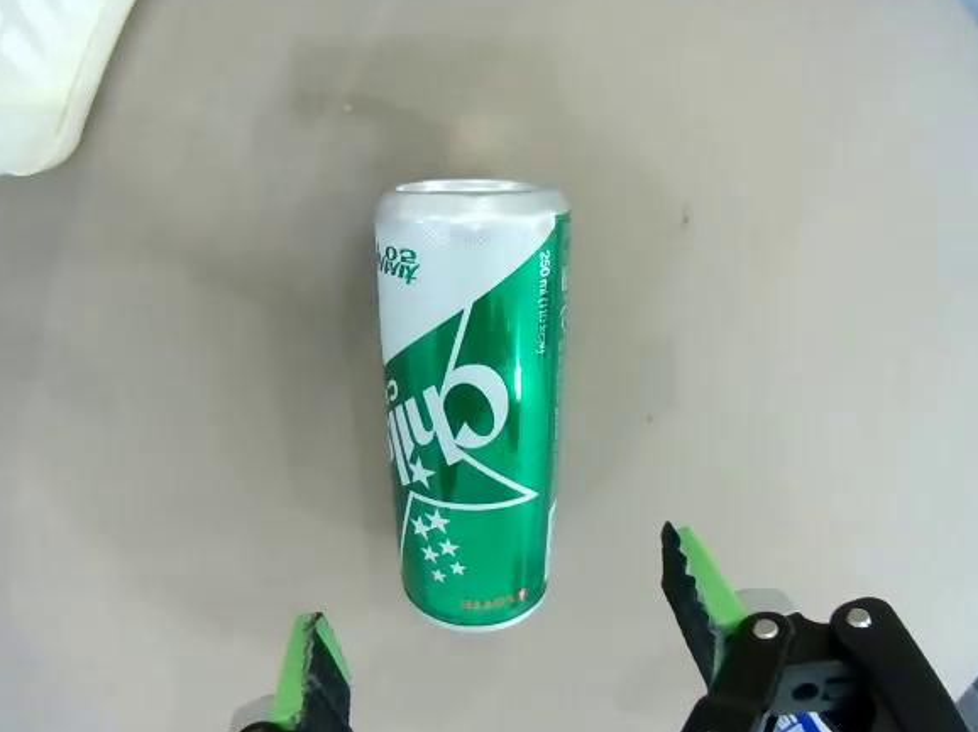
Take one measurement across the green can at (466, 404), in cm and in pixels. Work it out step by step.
Real size ≈ 4.6 cm
Endpoints: (388, 404), (559, 404)
Size in pixels = 559 - 388 = 171 px
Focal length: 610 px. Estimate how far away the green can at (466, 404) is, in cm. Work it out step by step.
Distance = focal length * real size / size in pixels = 610 * 4.6 / 171 = 16.4 cm
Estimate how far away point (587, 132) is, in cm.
17.4
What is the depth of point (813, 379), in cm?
22.4
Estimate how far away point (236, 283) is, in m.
0.182
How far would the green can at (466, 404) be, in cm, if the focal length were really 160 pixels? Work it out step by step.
Distance = focal length * real size / size in pixels = 160 * 4.6 / 171 = 4.3 cm
